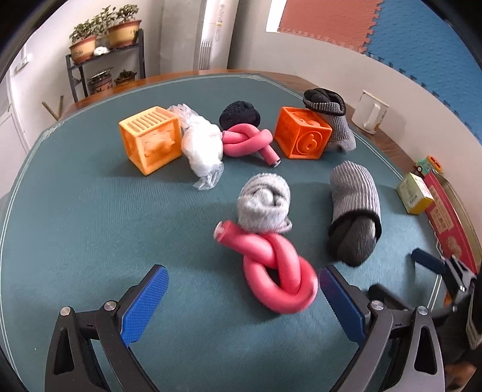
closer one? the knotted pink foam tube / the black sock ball the knotted pink foam tube
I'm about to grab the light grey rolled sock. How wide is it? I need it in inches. 1.3 inches
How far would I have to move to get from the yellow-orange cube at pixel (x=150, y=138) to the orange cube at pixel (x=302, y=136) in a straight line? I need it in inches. 6.7 inches
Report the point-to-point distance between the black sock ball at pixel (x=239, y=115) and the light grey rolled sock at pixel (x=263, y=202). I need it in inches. 5.9 inches
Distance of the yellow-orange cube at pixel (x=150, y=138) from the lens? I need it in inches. 6.2 inches
